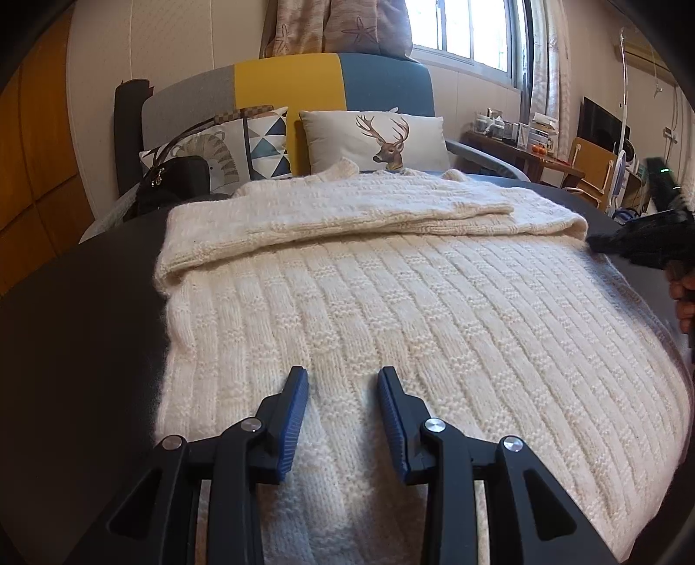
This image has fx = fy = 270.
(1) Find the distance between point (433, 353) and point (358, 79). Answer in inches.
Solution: Approximately 38.3 inches.
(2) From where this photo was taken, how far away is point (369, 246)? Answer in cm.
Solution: Approximately 21.4 centimeters.
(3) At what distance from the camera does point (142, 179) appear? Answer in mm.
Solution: Approximately 559 millimeters.
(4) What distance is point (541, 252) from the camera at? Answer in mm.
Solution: Approximately 218 millimeters.
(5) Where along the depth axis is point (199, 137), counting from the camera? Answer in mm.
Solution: Approximately 587 millimeters.
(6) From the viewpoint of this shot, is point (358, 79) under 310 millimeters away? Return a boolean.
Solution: False
